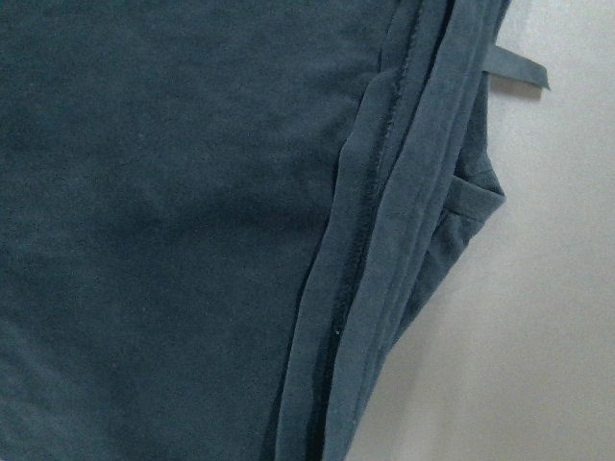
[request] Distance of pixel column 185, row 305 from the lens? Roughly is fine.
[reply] about 8 inches
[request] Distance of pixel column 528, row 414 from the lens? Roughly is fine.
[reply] about 8 inches
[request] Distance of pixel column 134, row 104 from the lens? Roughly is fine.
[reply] about 8 inches
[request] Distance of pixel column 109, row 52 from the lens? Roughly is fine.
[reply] about 8 inches
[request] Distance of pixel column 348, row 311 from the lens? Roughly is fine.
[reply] about 7 inches
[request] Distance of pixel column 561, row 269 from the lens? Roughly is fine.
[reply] about 9 inches
